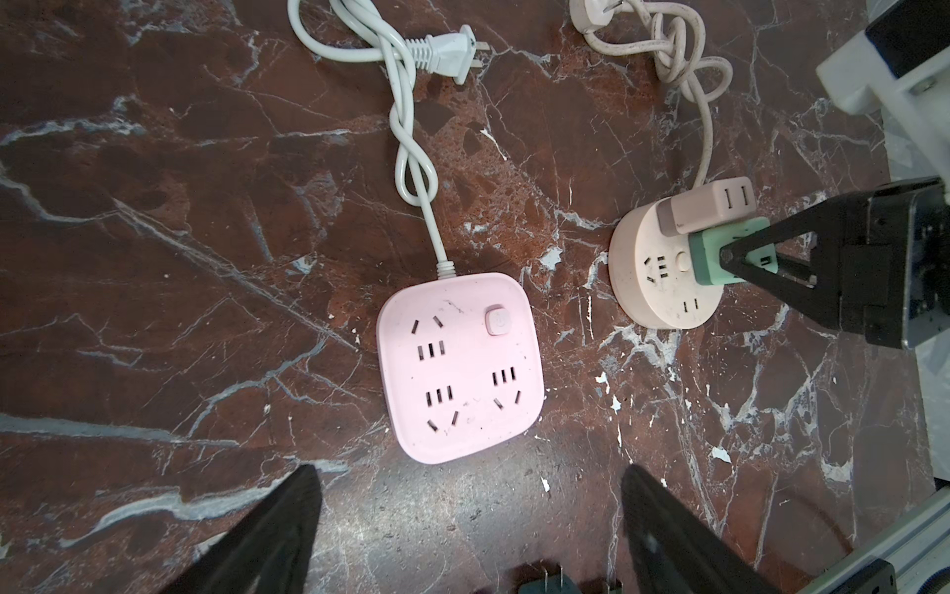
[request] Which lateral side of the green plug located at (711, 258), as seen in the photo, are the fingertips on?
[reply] left
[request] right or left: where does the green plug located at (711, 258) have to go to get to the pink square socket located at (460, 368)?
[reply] left
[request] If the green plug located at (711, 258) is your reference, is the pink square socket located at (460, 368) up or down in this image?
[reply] down
